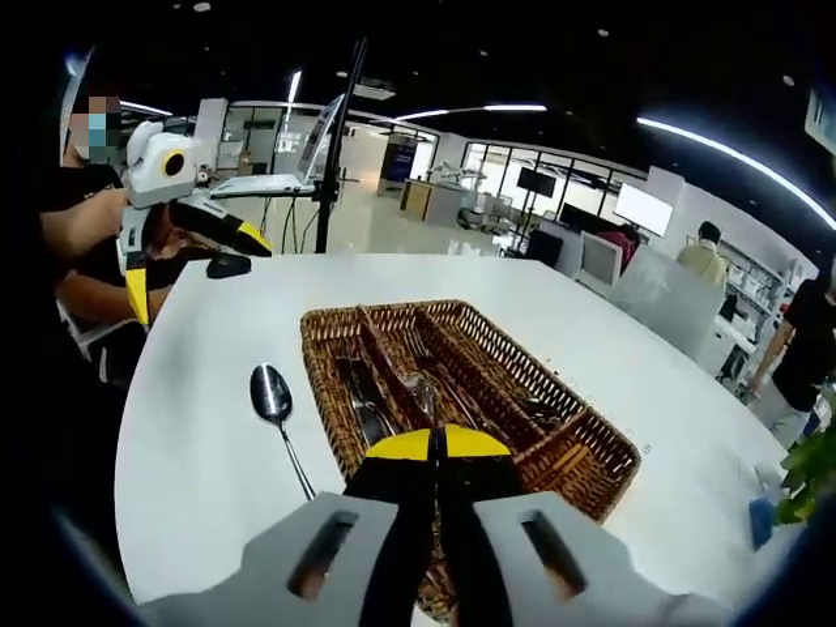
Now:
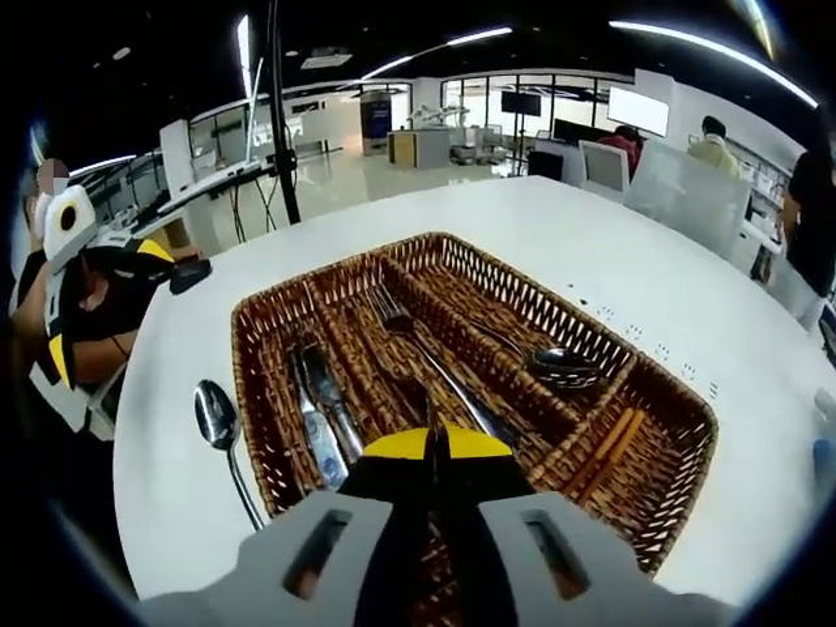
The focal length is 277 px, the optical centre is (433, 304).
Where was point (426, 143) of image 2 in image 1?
[439, 199]
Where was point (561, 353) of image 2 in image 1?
[536, 401]
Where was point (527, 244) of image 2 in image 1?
[520, 322]
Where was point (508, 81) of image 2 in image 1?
[530, 156]
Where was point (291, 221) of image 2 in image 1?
[318, 248]
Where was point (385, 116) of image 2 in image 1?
[407, 162]
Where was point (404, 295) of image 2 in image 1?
[431, 341]
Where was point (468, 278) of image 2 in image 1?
[475, 340]
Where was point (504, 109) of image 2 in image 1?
[519, 184]
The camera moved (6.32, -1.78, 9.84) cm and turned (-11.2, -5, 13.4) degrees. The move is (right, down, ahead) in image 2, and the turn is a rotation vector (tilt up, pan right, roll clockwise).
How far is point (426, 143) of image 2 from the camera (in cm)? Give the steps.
In image 1: (439, 199)
Lens distortion: too large to triangulate
Estimated depth ≈ 409.5 cm
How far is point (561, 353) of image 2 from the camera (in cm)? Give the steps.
In image 1: (536, 401)
Lens distortion: too large to triangulate
Estimated depth ≈ 21.4 cm
